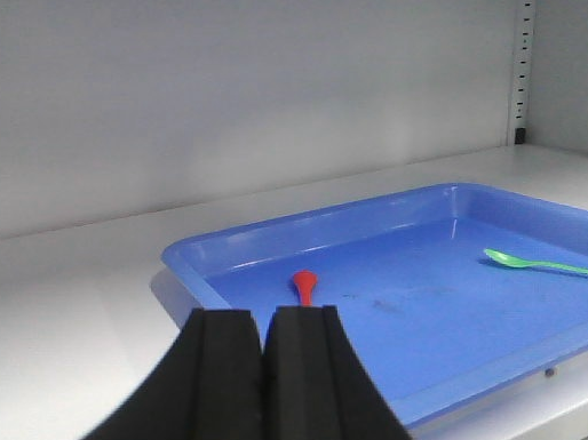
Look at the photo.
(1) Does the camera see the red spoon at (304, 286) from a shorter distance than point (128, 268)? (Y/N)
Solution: Y
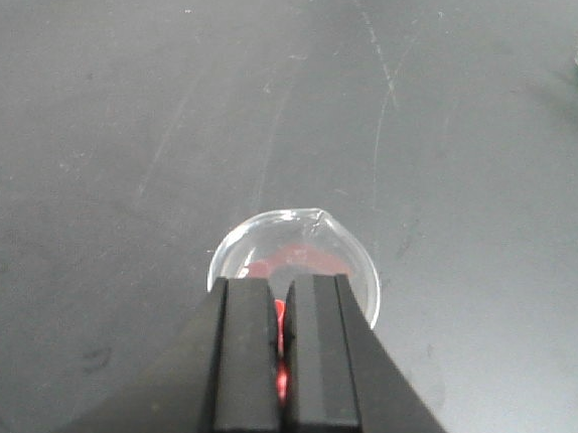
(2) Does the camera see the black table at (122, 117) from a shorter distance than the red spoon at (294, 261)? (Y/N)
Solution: N
